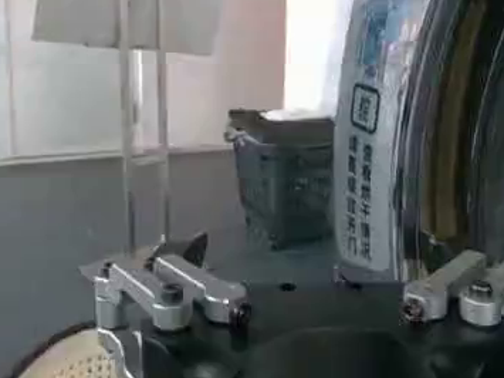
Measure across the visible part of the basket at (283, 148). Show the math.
True size ≈ 43.0 cm
Edges: (279, 121), (279, 249)
Size in the image = 249 - 121 = 128 px
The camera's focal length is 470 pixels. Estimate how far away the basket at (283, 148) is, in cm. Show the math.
Depth = focal length × true size / size in the image = 470 × 43.0 / 128 = 157.9 cm
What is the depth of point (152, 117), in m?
2.942
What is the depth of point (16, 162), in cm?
280.1
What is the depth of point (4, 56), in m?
2.736
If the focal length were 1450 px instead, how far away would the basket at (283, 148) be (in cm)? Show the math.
Depth = focal length × true size / size in the image = 1450 × 43.0 / 128 = 487.1 cm
